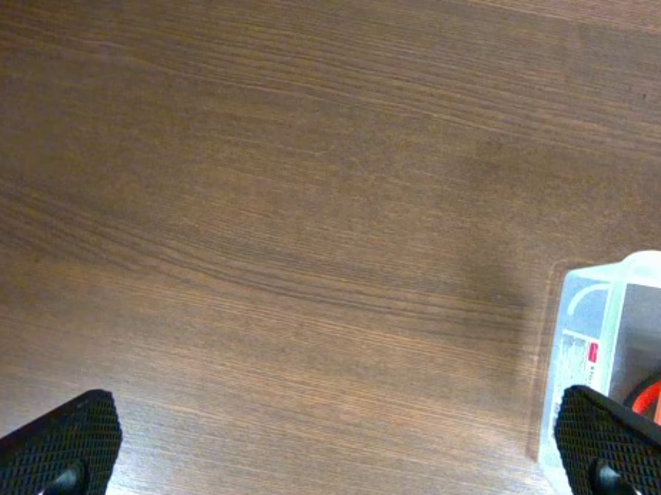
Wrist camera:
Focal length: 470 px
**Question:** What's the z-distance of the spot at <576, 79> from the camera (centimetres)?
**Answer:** 37 centimetres

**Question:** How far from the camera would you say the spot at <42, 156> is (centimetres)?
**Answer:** 40 centimetres

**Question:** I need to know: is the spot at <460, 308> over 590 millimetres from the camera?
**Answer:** no

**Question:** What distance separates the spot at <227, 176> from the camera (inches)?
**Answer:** 15 inches

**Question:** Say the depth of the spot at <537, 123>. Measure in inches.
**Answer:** 15 inches

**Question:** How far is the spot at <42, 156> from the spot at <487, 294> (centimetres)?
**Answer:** 39 centimetres

